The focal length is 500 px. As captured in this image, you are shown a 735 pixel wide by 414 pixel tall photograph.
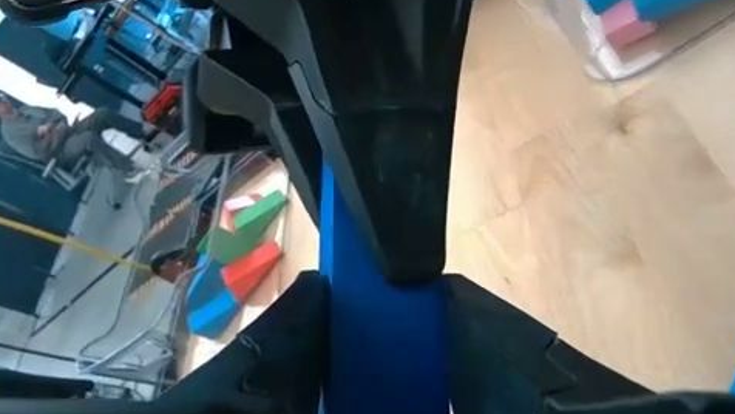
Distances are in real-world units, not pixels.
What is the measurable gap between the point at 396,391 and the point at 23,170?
14.762 feet

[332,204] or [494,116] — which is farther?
[494,116]

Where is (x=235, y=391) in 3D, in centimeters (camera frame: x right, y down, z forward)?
(-1.6, 2.2, 5.8)

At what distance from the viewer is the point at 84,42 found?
394.9 cm

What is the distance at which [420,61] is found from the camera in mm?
107

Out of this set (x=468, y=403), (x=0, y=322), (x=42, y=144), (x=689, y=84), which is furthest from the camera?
(x=42, y=144)

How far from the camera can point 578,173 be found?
0.30m

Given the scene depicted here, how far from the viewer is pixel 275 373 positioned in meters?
0.06

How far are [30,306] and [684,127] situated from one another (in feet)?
14.38

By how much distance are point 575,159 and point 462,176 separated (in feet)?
0.27

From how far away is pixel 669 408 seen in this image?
4.2 centimetres

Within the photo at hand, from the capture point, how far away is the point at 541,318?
275 mm

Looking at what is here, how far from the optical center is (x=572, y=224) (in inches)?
11.39

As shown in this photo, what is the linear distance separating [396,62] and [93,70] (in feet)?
15.16

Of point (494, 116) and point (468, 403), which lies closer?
point (468, 403)

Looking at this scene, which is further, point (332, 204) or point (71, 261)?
point (71, 261)

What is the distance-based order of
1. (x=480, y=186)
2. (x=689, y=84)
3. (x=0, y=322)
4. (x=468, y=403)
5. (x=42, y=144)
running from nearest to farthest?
(x=468, y=403) < (x=689, y=84) < (x=480, y=186) < (x=0, y=322) < (x=42, y=144)

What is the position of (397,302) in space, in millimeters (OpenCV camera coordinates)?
(6, 19, 99)

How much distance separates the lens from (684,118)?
0.27m

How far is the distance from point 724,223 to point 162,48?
4.73 meters

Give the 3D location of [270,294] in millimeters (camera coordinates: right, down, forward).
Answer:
(-91, 82, 464)

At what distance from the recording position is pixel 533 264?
0.964 ft

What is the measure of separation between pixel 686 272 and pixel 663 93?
10.9cm
